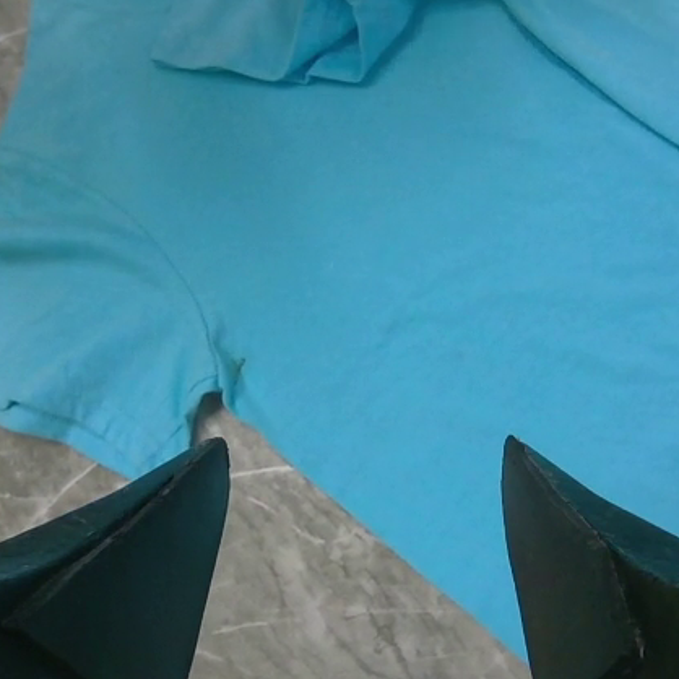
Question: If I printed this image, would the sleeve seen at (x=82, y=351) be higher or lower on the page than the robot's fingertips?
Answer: higher

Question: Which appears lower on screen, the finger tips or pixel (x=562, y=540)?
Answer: pixel (x=562, y=540)

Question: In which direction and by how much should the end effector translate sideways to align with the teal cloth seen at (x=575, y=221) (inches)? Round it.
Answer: 4 inches right

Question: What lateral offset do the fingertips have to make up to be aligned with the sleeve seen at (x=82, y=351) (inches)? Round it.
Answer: 6 inches left

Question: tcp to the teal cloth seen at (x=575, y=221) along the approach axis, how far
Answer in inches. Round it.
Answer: 7 inches

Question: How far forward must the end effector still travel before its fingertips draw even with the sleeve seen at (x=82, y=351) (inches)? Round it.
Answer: 6 inches

